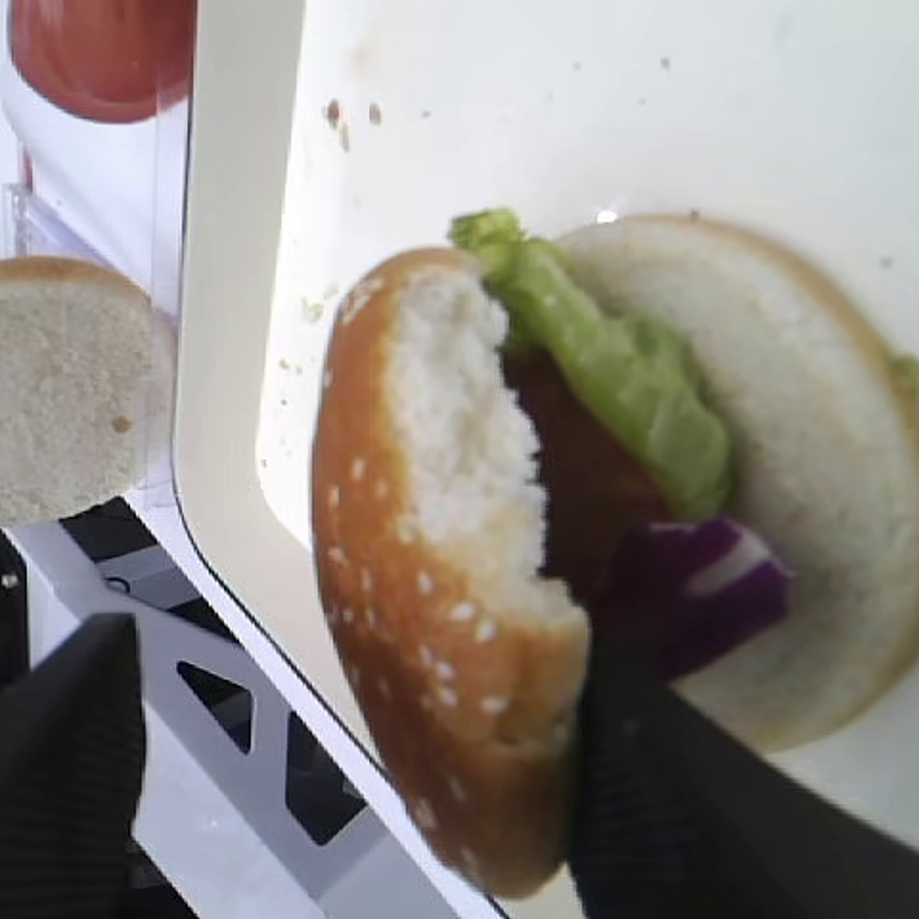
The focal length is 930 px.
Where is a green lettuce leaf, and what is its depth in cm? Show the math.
Position in the image: (627, 364)
Endpoints: (469, 216), (730, 478)
Size in the image = √((730 - 469)² + (478 - 216)²) = 370 px
Actual size ≈ 5.5 cm
Distance = focal length × actual size / size in the image = 930 × 5.5 / 370 = 13.8 cm
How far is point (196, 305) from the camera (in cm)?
25.3
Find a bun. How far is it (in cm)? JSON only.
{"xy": [18, 391], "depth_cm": 27.9}
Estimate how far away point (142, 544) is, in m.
0.453
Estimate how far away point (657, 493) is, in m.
0.136
